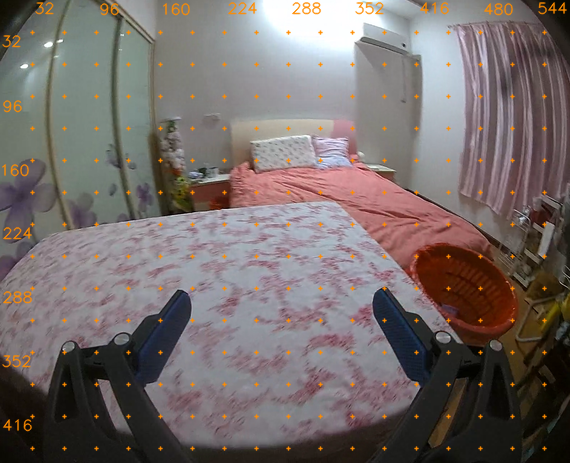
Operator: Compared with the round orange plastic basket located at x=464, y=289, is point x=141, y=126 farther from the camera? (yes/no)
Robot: Yes.
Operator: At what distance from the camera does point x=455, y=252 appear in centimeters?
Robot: Roughly 42 centimetres.
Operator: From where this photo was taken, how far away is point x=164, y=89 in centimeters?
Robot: Roughly 180 centimetres.
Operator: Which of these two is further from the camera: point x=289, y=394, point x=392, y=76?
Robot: Point x=392, y=76.
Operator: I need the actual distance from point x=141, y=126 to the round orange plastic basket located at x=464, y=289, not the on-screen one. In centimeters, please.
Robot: Roughly 252 centimetres.
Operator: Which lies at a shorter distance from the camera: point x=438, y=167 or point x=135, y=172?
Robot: Point x=135, y=172.
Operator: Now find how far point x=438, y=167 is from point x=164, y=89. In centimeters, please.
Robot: Roughly 353 centimetres.
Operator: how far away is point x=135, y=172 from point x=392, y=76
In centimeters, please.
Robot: Roughly 331 centimetres.
